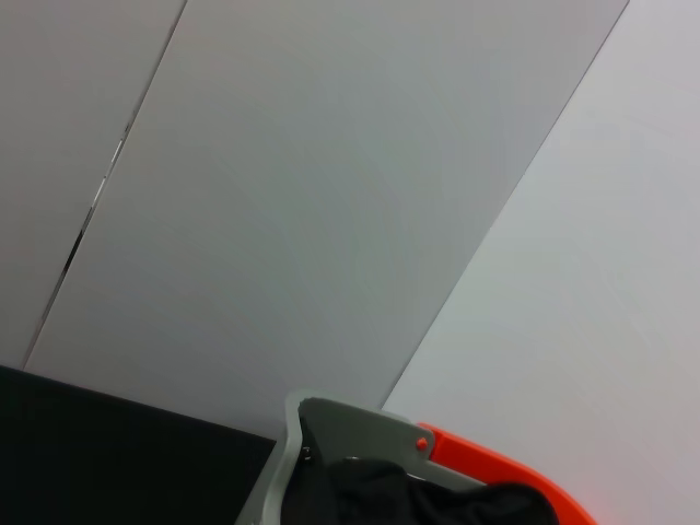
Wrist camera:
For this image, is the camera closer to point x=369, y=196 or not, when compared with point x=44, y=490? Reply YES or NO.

NO

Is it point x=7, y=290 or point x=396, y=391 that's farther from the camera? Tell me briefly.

Point x=396, y=391 lies farther out.

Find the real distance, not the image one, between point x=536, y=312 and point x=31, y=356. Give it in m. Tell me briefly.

0.495 m

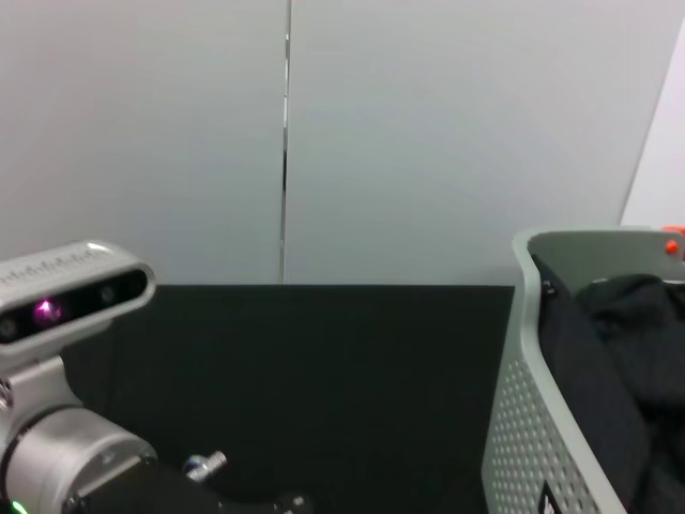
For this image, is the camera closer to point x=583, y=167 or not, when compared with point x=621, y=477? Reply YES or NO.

NO

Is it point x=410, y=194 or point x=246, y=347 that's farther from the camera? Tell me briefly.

Point x=410, y=194 lies farther out.

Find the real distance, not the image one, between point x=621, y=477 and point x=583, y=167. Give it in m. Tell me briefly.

0.486 m

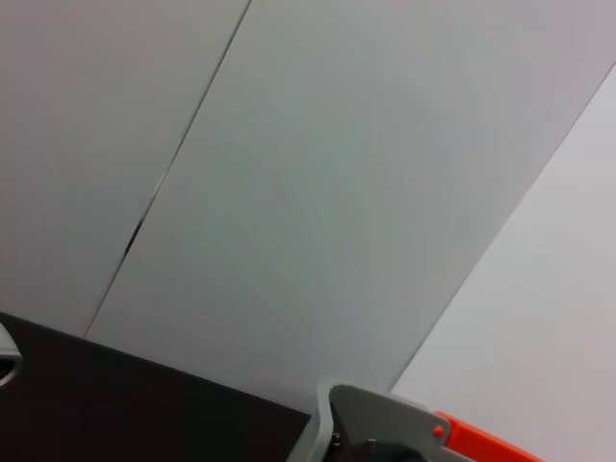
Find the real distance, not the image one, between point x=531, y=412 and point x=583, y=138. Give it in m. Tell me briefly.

0.311 m

